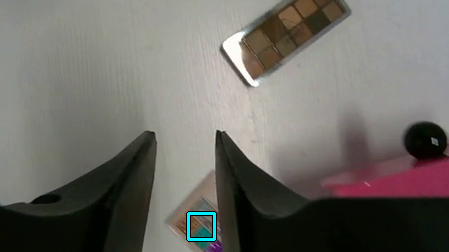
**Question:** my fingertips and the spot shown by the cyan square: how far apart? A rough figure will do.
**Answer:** ~198 mm

